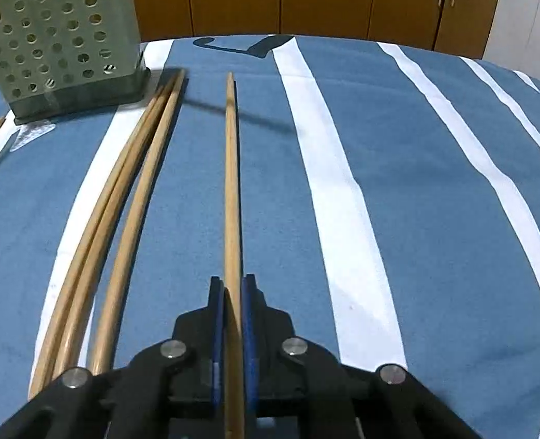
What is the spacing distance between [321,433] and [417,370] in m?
0.082

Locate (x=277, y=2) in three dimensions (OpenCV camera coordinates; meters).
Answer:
(0.059, -0.898, 1.104)

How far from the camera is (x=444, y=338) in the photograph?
4.77 inches

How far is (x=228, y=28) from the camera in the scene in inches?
46.41

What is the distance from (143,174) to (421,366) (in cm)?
17.1

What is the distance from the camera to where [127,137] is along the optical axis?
0.635 feet

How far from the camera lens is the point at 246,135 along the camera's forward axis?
197mm

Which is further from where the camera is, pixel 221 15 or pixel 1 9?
pixel 221 15

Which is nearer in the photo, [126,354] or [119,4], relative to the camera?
[126,354]

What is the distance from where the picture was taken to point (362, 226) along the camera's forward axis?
15.7 cm

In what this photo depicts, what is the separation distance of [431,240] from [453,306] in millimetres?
38

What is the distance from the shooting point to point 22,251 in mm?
134

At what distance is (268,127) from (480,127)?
0.193 m

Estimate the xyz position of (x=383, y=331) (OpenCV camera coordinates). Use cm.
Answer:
(4.9, 4.7, 12.4)

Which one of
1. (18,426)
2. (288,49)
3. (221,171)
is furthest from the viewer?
(288,49)

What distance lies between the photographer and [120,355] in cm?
11.1

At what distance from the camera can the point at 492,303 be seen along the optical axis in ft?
0.429

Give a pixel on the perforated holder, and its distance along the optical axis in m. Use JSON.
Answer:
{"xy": [55, 42], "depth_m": 0.162}
